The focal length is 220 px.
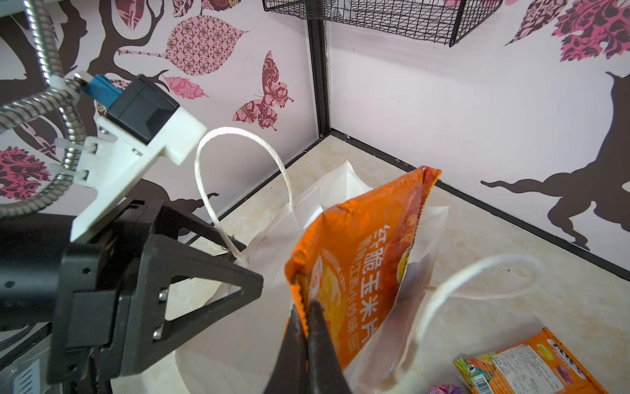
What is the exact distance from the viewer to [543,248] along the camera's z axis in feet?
1.34

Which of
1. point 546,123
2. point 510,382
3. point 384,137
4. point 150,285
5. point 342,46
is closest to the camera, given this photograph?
point 150,285

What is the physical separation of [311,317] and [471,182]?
57.5cm

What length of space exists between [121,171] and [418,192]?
18.4 centimetres

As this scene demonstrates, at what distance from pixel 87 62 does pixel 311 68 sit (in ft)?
1.56

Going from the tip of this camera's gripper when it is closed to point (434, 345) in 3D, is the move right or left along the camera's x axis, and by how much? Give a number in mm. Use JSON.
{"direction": "right", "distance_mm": 200}

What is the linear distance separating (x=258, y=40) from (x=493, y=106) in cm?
49.1

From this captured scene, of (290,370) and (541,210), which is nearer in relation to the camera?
(290,370)

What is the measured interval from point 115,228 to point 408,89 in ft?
1.84

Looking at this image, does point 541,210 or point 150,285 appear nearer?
point 150,285

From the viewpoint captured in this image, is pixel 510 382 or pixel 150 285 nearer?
pixel 150 285

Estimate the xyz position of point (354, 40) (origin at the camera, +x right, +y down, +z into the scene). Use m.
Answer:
(0.120, -0.334, 0.536)

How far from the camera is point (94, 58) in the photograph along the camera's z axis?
33.4cm

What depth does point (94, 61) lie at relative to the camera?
0.34 metres

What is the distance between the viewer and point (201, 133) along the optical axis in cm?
14.1

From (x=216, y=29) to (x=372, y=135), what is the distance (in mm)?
453

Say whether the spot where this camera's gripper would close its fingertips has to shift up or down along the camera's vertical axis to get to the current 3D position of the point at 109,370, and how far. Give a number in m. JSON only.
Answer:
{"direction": "down", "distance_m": 0.036}

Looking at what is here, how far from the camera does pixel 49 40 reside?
11.2cm

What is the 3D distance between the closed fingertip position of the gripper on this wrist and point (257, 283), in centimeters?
7.5

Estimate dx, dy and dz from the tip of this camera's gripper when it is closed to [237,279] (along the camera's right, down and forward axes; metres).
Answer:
(-0.045, 0.008, 0.055)

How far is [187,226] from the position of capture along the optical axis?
190 millimetres

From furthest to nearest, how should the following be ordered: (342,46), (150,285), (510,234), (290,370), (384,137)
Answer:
(384,137) > (342,46) > (510,234) > (150,285) > (290,370)

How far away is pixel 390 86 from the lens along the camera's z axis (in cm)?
53.2

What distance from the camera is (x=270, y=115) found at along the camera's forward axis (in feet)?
1.99

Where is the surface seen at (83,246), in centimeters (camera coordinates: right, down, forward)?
(-10.4, 2.6, 10.3)

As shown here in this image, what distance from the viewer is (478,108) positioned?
428 mm

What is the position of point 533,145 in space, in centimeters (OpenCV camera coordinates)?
(41.3, -7.0, 39.9)
